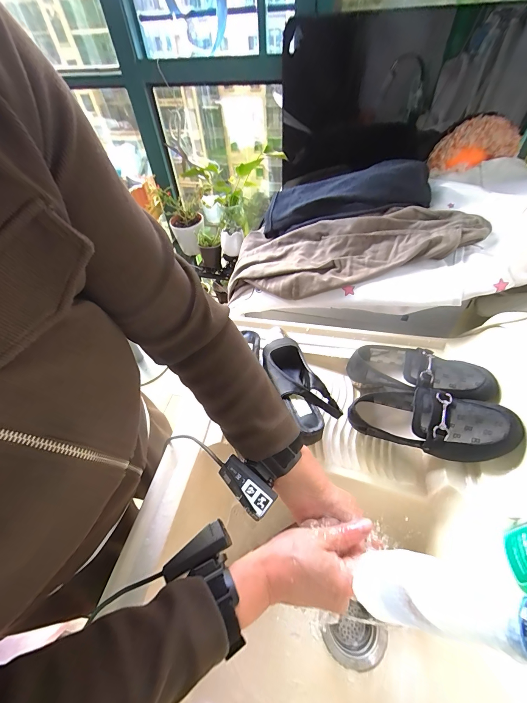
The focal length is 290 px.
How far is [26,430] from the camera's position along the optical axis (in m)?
0.184

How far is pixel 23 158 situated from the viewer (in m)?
0.160

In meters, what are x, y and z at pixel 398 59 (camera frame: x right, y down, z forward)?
(0.613, -1.329, 1.337)

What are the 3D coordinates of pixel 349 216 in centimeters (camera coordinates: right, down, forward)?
(20.9, -32.8, 71.2)

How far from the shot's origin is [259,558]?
0.290 metres

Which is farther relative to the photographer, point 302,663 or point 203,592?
point 302,663

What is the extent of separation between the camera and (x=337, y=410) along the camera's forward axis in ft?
1.655

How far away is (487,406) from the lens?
42.6cm

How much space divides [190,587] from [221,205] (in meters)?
1.115

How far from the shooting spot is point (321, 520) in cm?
33.4

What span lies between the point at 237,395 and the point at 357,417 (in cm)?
24.2

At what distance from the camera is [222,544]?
30.5 cm

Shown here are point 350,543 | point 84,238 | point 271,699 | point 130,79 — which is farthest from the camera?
point 130,79

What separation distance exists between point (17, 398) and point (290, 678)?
596 mm

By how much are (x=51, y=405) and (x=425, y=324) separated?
27.45 inches

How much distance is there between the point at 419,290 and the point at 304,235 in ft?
0.954

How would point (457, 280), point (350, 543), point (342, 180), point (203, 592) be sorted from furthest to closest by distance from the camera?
point (342, 180), point (457, 280), point (350, 543), point (203, 592)

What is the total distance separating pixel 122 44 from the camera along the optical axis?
0.880 m

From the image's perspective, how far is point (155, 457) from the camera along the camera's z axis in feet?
1.720

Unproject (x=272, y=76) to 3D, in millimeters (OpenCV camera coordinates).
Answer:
(26, -781, 834)

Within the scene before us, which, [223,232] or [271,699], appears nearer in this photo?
[271,699]

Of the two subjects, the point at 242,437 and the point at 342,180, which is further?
the point at 342,180

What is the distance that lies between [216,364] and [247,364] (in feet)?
0.121
